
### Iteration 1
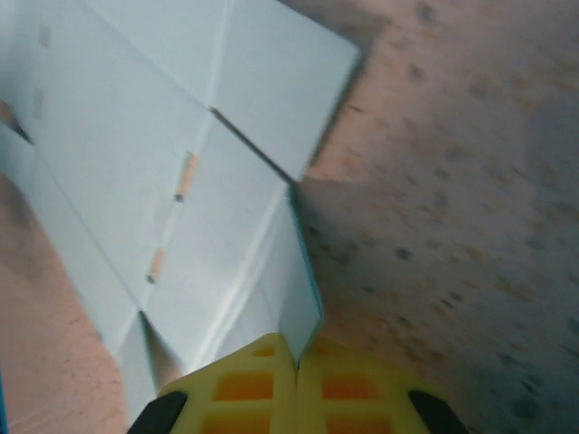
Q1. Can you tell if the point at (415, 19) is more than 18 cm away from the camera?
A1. no

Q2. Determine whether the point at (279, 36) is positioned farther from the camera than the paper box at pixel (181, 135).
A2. no

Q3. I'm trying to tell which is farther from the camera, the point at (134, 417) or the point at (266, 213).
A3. point at (134, 417)

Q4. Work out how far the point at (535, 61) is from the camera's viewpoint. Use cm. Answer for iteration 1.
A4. 6.3

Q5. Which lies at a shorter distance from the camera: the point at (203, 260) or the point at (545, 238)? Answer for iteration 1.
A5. point at (545, 238)


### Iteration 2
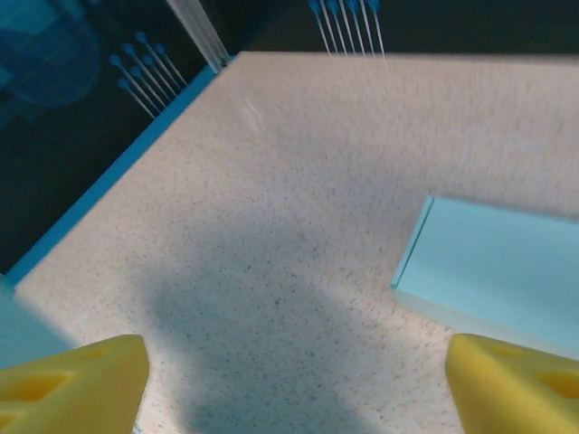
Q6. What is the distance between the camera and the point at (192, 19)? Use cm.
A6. 75.7


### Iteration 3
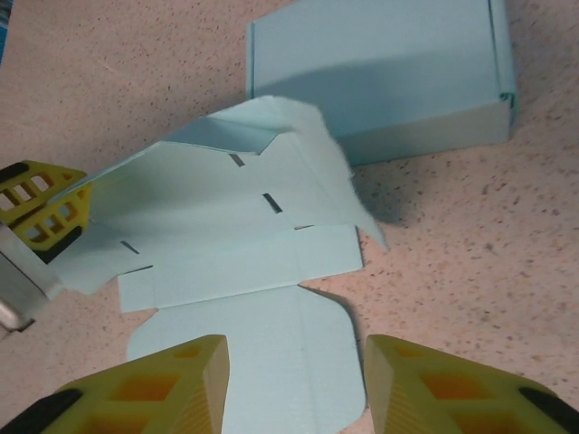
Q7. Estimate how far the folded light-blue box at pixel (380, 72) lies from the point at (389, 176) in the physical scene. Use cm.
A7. 6.3


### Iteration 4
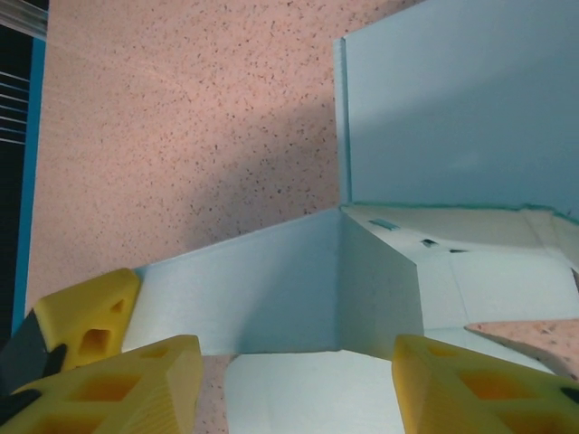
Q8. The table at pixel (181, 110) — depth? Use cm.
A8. 32.8


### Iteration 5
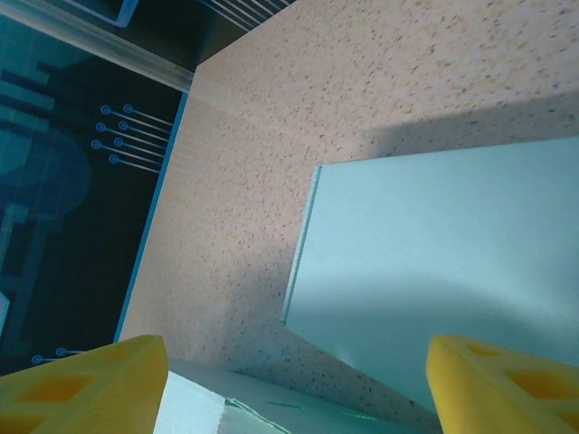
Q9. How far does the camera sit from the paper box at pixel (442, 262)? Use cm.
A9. 13.7

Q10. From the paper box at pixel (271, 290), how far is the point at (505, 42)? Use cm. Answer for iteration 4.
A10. 12.8

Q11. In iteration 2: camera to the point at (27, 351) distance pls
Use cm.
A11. 50.5

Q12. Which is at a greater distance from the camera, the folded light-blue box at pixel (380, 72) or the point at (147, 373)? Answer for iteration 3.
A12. folded light-blue box at pixel (380, 72)

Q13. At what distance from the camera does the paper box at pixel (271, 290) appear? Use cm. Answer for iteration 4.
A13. 10.2

